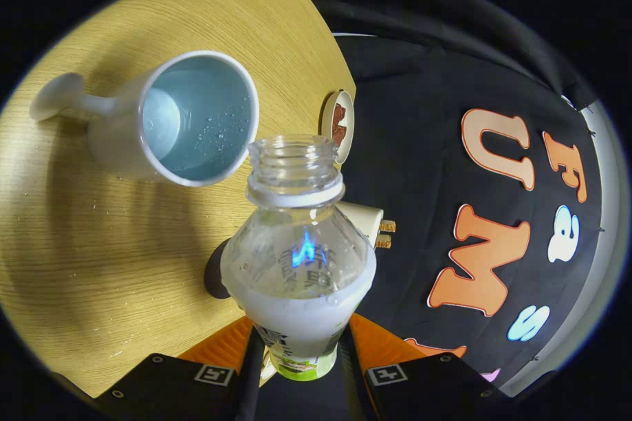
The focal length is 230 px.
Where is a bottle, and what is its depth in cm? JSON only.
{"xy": [298, 265], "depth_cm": 7.5}
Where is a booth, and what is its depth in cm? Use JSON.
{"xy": [408, 135], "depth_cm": 63.6}
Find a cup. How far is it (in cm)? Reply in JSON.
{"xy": [181, 118], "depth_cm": 14.3}
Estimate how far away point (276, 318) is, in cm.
7.7
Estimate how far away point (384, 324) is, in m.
0.618
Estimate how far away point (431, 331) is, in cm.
55.6
